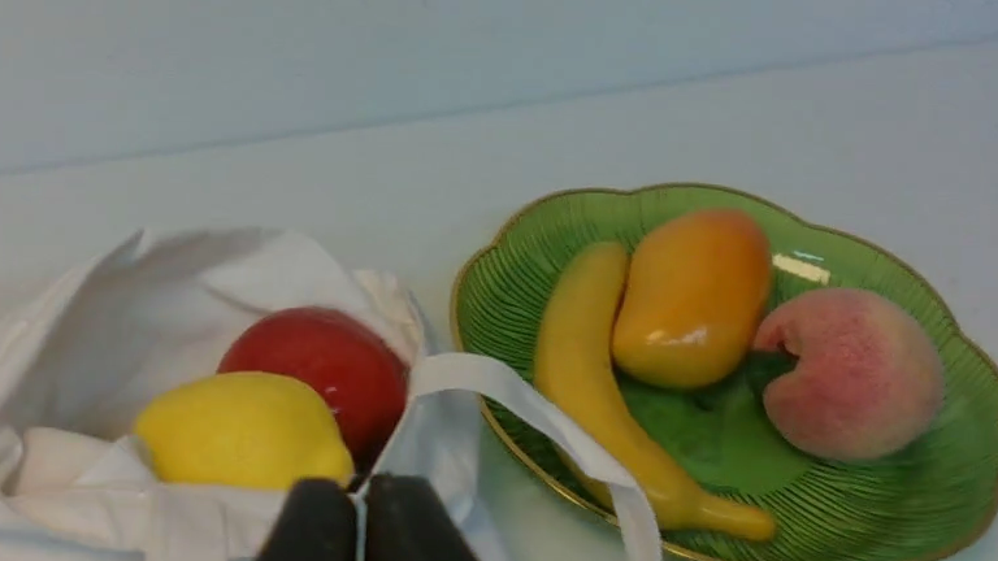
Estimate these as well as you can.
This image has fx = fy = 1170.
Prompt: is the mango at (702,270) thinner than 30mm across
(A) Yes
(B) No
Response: (B) No

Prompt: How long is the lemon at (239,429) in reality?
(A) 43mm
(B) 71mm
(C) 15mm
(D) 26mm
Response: (B) 71mm

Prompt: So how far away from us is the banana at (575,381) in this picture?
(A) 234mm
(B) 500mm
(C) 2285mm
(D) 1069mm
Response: (B) 500mm

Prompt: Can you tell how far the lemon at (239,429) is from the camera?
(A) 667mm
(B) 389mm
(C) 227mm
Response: (B) 389mm

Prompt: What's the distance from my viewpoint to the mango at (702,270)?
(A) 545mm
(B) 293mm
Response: (A) 545mm

